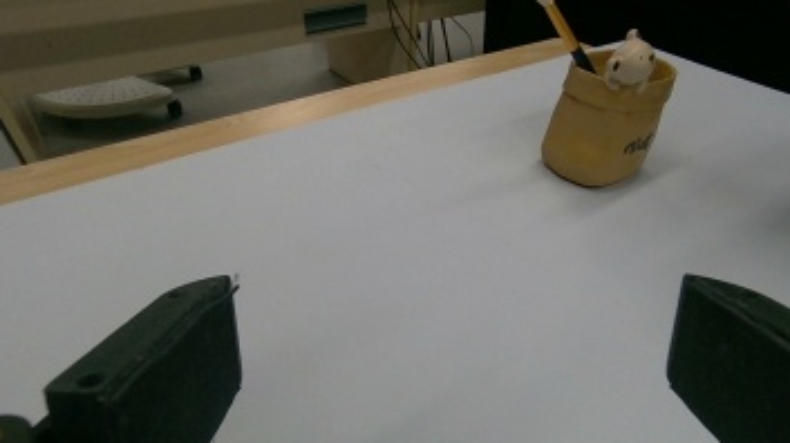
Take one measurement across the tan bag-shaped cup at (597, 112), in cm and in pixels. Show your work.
Actual size ≈ 7.2 cm
Endpoints: (560, 99), (655, 134)
Size in the image = sqrt((655 - 560)^2 + (134 - 99)^2) = 101 px
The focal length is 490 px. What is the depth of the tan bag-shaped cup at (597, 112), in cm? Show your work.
Depth = focal length * actual size / size in the image = 490 * 7.2 / 101 = 34.9 cm
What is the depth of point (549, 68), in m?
0.545
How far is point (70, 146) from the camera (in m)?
1.591
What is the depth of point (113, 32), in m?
1.159
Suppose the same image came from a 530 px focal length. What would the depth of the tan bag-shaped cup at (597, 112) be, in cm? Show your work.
Depth = focal length * actual size / size in the image = 530 * 7.2 / 101 = 37.8 cm
